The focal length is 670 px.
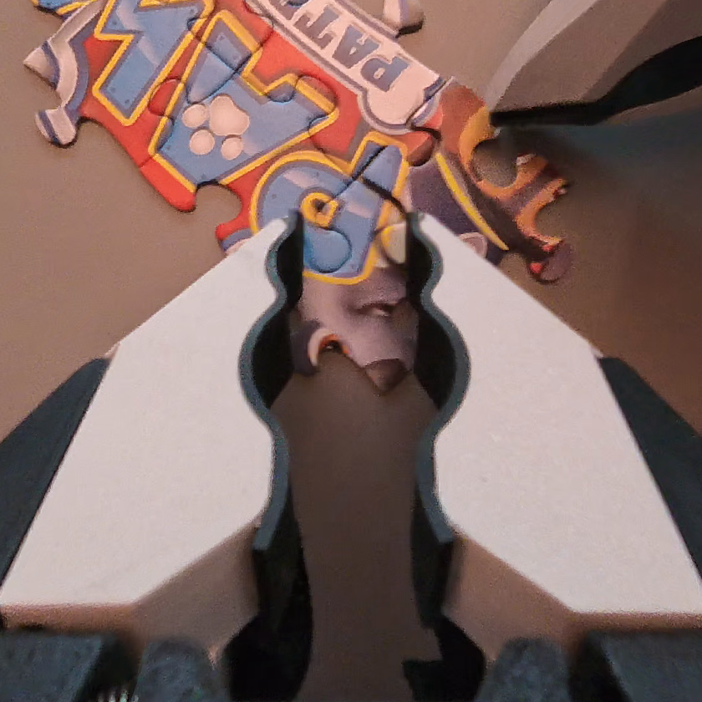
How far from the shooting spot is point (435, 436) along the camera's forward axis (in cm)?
8.3

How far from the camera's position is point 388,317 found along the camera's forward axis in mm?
157

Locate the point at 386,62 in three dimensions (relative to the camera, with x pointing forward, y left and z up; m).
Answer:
(0.157, -0.009, 0.071)

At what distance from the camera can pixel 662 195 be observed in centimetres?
15.8

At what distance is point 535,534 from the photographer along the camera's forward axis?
7.2 cm

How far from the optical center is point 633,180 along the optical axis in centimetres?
15.8

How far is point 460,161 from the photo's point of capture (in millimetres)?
157

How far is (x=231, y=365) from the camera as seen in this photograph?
9.3cm

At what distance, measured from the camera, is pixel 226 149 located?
15.6 centimetres

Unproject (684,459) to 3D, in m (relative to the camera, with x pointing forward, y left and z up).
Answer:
(0.079, -0.039, -0.012)

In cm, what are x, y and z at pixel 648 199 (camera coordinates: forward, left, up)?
(15.8, -7.2, 3.8)

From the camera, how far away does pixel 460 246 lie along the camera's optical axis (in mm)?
119
